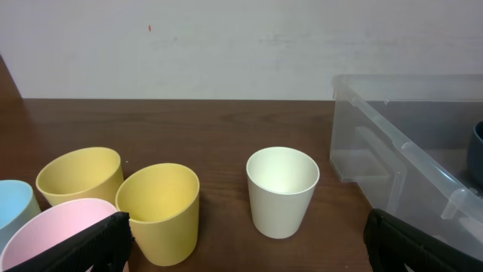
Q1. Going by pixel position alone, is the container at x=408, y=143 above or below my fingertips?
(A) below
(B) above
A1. (B)

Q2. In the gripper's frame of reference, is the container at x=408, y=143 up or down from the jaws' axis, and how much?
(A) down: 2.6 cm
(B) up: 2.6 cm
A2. (A)

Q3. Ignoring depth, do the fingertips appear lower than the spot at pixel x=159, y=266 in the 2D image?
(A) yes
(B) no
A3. (B)

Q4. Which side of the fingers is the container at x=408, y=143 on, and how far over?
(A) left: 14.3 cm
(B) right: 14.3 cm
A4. (B)

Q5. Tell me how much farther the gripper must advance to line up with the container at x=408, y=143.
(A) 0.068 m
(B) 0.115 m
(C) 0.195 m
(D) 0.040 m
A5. (B)

